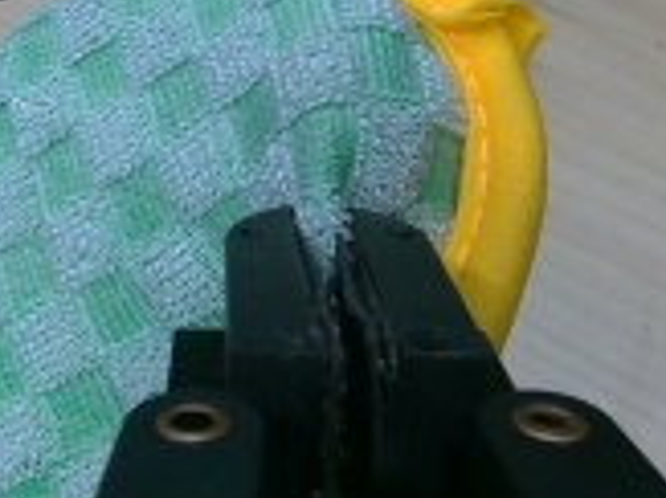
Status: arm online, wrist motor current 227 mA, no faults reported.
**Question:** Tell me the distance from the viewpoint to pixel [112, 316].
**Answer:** 0.128 meters.

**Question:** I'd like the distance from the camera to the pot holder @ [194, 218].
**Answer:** About 0.127 meters from the camera.

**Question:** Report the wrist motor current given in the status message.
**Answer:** The wrist motor current is 227 mA.

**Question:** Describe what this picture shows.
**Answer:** Black gripper jaws are at a green and pale grey checkered fabric item with yellow edging, which lies on a light wood-grain surface.

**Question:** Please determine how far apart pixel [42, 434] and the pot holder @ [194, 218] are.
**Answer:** ~0.039 meters

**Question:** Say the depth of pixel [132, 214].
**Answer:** Looks like 0.134 meters.

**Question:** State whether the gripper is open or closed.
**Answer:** Nearly closed

